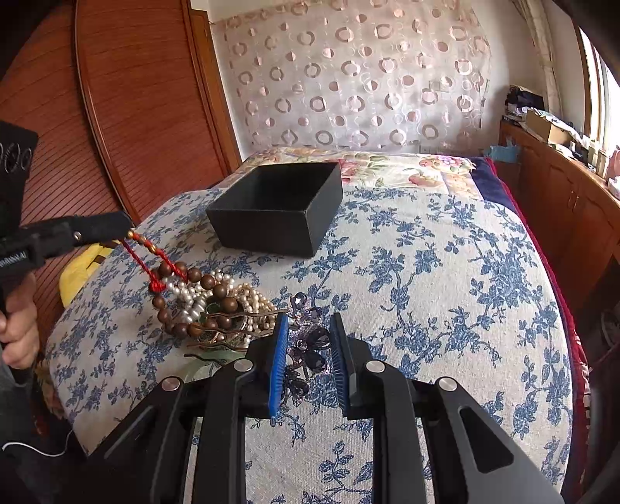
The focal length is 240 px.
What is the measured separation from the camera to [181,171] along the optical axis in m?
1.04

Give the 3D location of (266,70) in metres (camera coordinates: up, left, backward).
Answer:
(1.689, 0.371, -1.592)

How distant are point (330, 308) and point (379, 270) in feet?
0.21

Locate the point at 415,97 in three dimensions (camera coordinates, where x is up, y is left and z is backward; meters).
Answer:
(1.322, -0.860, -1.442)

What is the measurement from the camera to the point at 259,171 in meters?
0.33

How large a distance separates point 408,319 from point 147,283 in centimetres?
31.2

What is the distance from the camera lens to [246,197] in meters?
0.32

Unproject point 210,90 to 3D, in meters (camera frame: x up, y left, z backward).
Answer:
(1.007, 0.581, -1.055)

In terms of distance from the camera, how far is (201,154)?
45.14 inches

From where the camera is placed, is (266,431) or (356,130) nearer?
(266,431)

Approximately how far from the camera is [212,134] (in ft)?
3.89

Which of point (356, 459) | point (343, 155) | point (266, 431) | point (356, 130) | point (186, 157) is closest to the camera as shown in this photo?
point (356, 459)

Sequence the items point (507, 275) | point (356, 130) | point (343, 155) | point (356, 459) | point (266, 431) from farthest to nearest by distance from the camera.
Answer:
point (356, 130)
point (343, 155)
point (507, 275)
point (266, 431)
point (356, 459)

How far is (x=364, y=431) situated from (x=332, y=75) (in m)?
2.16

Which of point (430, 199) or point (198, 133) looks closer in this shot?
point (430, 199)

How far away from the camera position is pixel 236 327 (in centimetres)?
19.6

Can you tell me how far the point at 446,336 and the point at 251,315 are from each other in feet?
0.53

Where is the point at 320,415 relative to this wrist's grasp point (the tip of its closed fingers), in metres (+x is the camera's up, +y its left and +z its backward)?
(-0.066, -0.007, -0.006)

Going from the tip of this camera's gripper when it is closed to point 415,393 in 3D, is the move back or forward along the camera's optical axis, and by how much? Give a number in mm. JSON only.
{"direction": "back", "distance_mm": 61}

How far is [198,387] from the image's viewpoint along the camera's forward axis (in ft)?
0.23

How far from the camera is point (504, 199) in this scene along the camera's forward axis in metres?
0.74

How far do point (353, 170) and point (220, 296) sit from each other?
3.506 feet

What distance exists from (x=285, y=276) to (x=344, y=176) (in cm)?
95.5

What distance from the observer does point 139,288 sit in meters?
0.26

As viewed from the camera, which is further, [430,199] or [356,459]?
[430,199]

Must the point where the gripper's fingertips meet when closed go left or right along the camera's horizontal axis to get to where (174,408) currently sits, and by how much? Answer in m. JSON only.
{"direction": "left", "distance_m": 0.042}

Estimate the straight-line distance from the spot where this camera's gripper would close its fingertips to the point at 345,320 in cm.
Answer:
6.7
